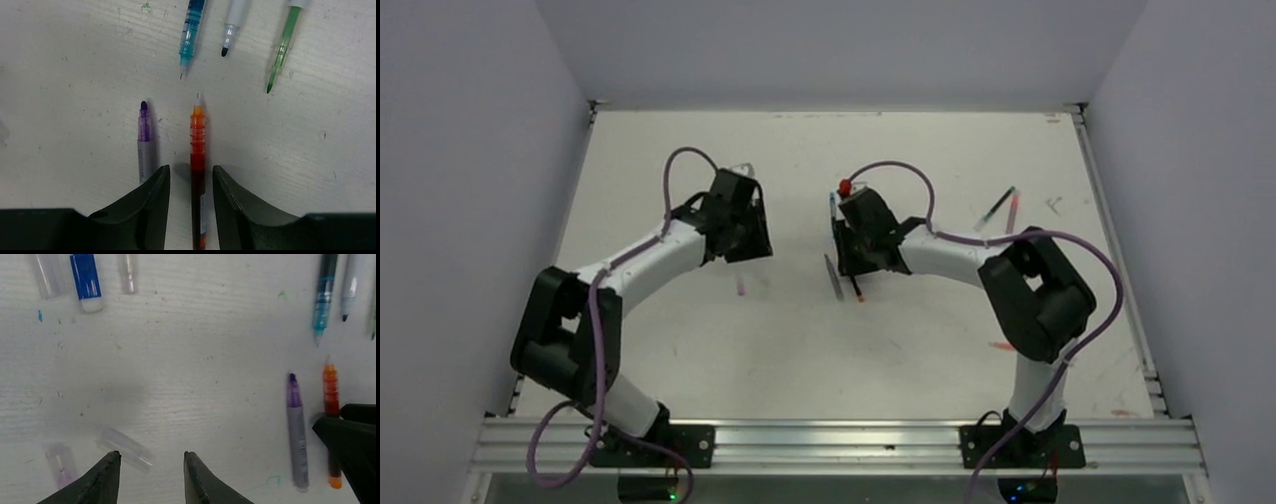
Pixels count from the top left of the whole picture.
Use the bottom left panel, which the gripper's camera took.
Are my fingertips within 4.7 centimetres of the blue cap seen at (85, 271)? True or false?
False
